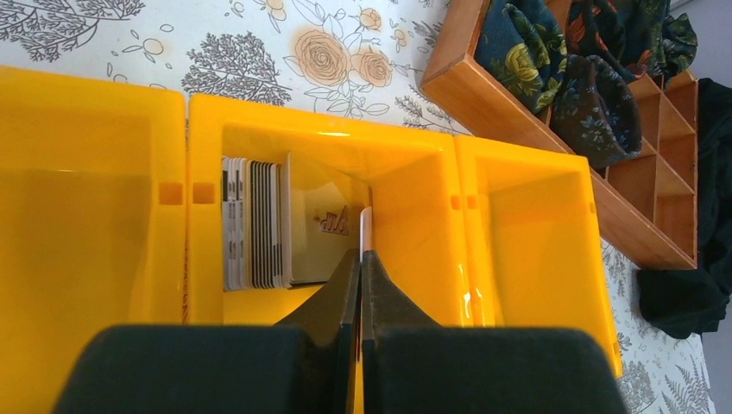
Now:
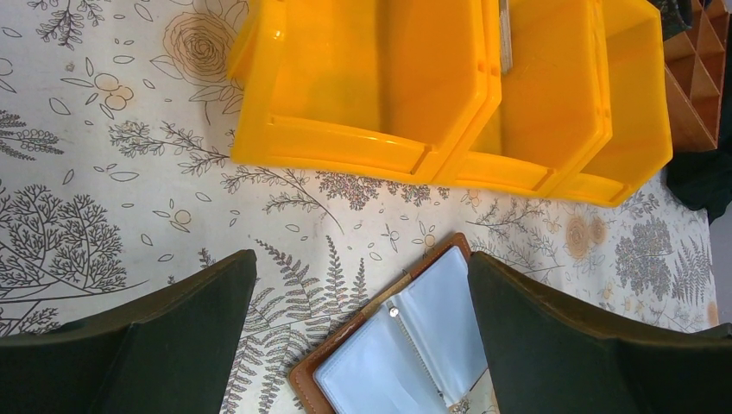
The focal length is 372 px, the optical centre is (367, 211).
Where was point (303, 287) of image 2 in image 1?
out of view
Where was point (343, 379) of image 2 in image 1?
out of view
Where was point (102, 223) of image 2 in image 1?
out of view
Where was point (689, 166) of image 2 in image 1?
[664, 291]
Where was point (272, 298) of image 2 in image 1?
out of view
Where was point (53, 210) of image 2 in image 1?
out of view
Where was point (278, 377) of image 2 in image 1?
out of view
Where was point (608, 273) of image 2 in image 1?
out of view
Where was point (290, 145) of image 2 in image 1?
out of view
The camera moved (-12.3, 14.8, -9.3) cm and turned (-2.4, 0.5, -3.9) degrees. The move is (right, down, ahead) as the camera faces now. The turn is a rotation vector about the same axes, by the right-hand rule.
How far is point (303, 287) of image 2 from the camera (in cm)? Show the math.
In image 1: out of view, so can't triangulate
Depth by eye ~ 21.7 cm
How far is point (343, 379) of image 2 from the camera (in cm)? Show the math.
In image 1: out of view, so can't triangulate
Depth by eye ~ 20.8 cm
